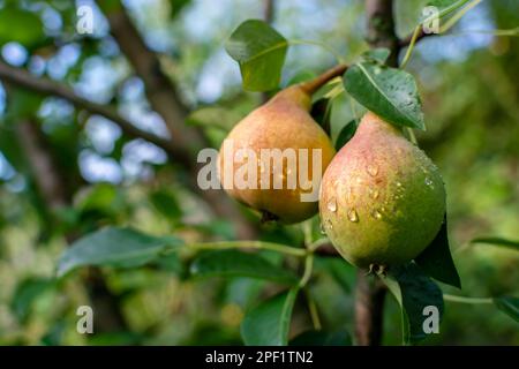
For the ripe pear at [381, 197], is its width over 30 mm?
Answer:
Yes
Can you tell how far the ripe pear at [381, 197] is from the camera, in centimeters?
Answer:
Roughly 45.4 cm.
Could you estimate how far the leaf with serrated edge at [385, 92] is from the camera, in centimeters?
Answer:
The camera is 49.1 cm from the leaf with serrated edge at [385, 92].
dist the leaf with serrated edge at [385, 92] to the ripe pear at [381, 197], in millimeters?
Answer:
~66 mm
